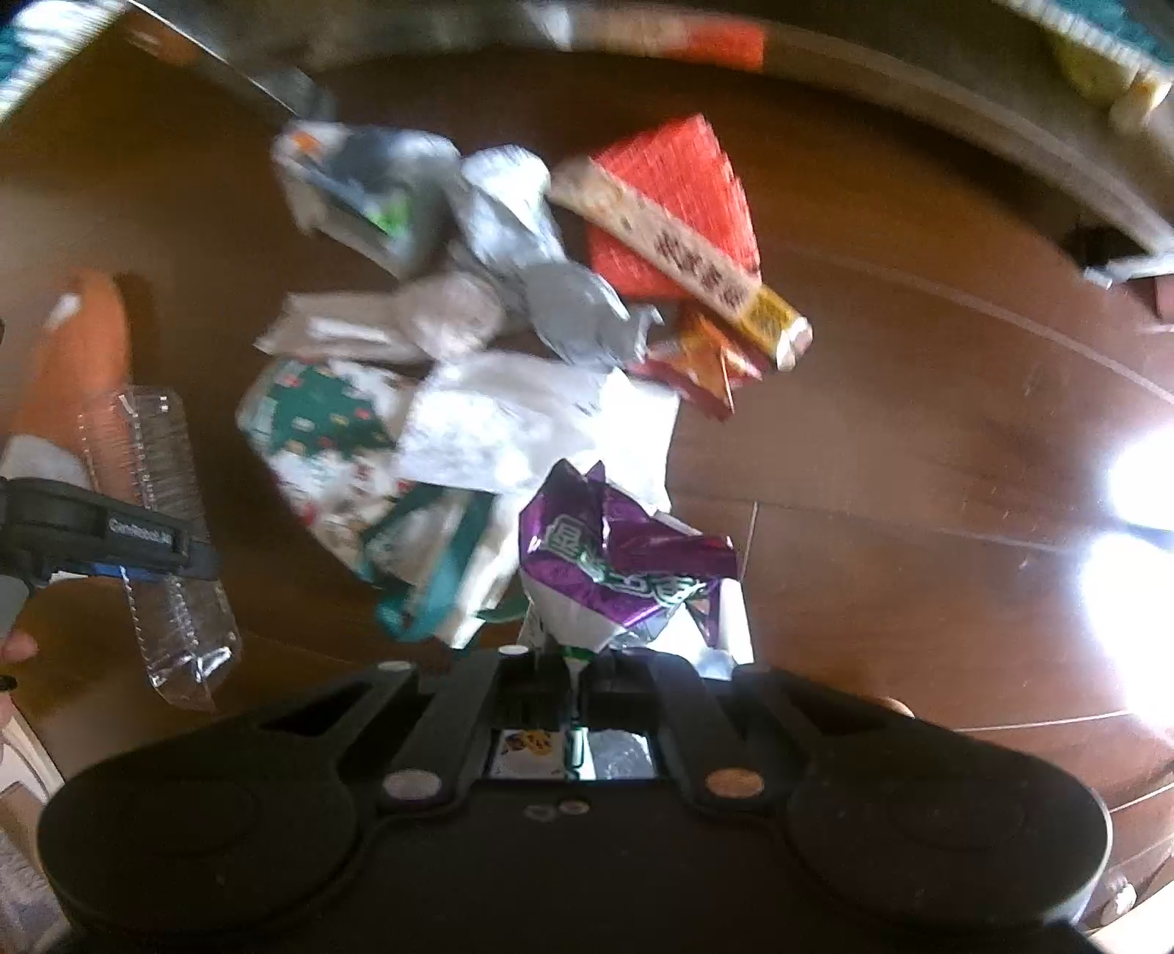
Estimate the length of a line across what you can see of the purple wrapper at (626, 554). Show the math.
Real size ≈ 2.4 cm
Endpoints: (596, 611), (648, 515)
Size in the image = √((648 − 596)² + (611 − 515)²) = 109 px
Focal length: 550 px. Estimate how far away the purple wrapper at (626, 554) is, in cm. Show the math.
Distance from the camera = focal length × real size ÷ size in the image = 550 × 2.4 ÷ 109 = 12.1 cm
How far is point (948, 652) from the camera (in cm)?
30.1
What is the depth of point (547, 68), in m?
0.243
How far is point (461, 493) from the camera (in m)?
0.255
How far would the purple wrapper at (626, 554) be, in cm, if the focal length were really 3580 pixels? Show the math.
Distance from the camera = focal length × real size ÷ size in the image = 3580 × 2.4 ÷ 109 = 78.8 cm
